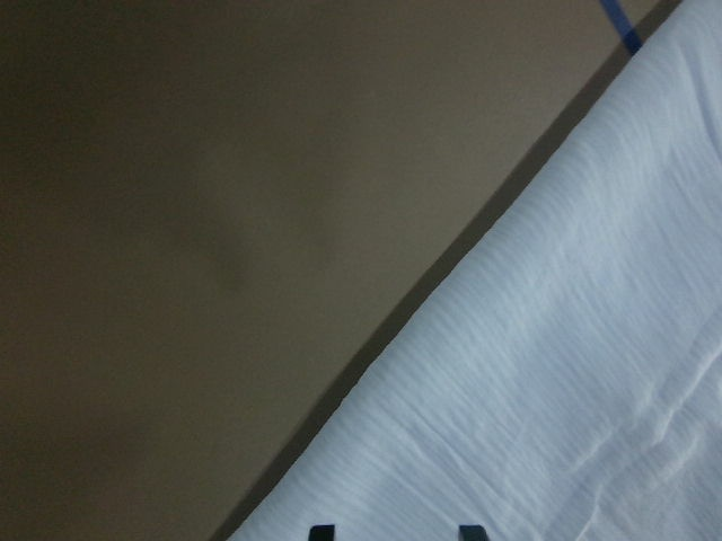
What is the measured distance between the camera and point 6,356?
20.8 centimetres

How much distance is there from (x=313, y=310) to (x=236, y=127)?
88mm

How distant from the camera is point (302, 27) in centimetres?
22.6

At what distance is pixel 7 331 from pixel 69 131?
83 mm

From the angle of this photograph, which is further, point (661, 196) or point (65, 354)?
point (661, 196)

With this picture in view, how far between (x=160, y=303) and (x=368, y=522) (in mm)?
145

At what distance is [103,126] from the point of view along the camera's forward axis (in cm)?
20.8

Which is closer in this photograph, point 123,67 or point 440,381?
point 123,67

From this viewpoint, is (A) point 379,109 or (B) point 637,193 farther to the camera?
(B) point 637,193

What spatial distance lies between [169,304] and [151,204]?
0.043 meters

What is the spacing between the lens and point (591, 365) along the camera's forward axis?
0.301 m

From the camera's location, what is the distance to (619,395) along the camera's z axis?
31.1 centimetres

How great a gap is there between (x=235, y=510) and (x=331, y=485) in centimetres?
4.7

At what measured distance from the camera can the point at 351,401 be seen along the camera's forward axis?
0.250 m

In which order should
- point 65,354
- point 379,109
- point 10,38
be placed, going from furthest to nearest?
point 379,109, point 65,354, point 10,38

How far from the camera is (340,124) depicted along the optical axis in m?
0.237

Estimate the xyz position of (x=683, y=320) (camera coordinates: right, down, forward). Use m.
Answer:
(0.196, 0.029, 0.319)

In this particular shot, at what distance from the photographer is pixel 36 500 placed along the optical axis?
220 mm

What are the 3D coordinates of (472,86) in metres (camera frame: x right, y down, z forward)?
(0.054, -0.091, 0.255)

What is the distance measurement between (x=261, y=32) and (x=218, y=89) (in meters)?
0.031

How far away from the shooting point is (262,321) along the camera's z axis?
9.41 inches

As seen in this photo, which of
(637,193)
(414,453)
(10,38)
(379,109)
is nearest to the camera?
(10,38)

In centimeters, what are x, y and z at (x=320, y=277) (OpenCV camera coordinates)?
(-1.9, 0.2, 24.5)
